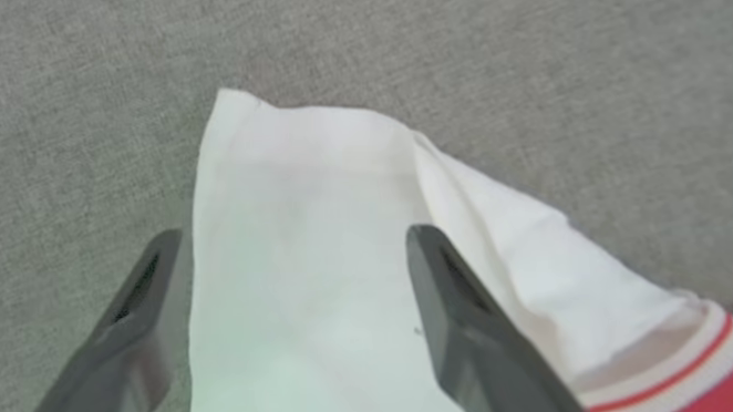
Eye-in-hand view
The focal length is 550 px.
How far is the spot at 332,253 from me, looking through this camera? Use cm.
From the lens, the spot at 332,253 is about 15.5 cm away.
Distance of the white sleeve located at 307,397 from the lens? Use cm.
The range from the camera to the white sleeve located at 307,397 is 16.0 cm.
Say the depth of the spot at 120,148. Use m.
The estimated depth of the spot at 120,148 from the camera is 0.165 m.
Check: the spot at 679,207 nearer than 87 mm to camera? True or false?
false
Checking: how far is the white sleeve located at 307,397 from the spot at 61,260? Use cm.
The distance from the white sleeve located at 307,397 to the spot at 61,260 is 8.5 cm.
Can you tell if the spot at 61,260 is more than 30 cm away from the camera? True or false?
false
